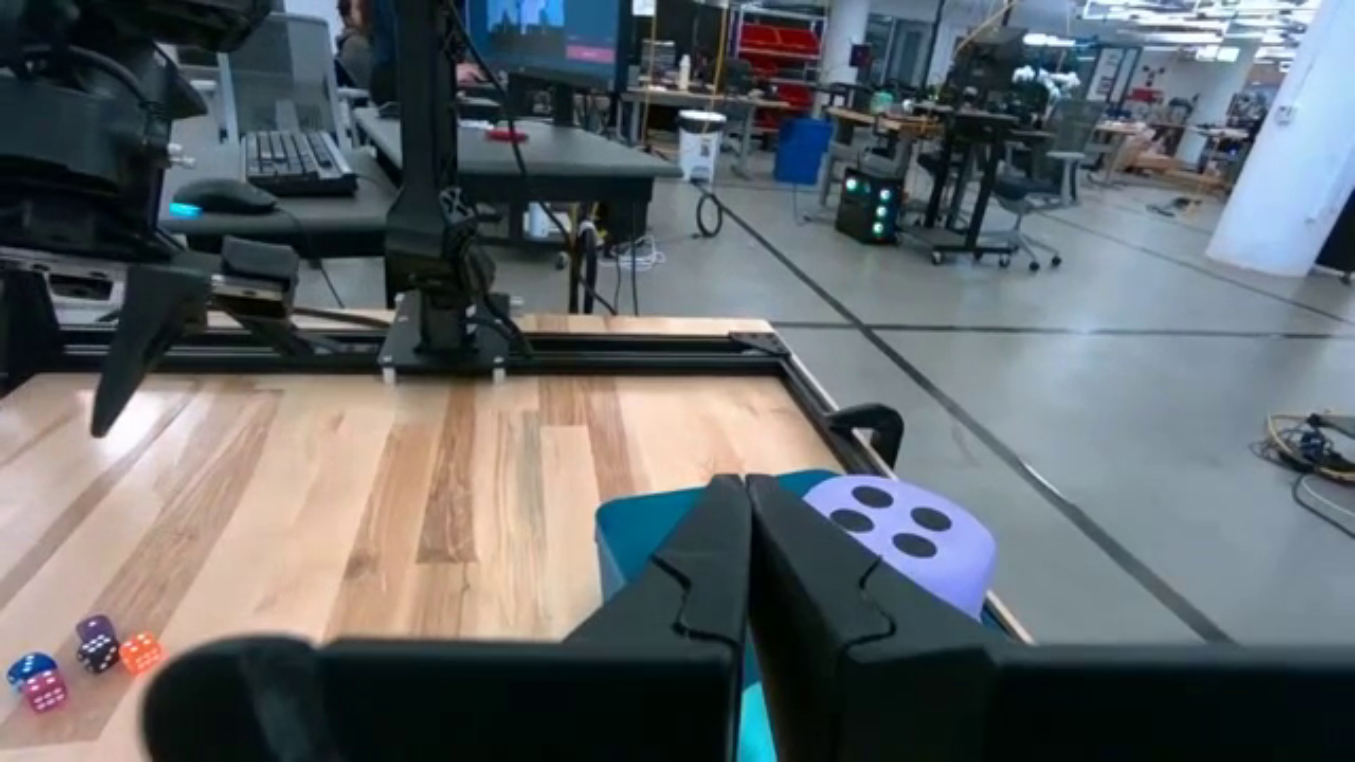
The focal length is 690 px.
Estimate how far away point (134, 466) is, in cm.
52.0
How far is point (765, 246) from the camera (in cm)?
456.4
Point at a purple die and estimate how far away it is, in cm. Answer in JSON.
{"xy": [900, 519], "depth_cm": 28.8}
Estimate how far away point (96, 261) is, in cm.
31.4
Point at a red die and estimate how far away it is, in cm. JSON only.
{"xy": [45, 686], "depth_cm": 34.2}
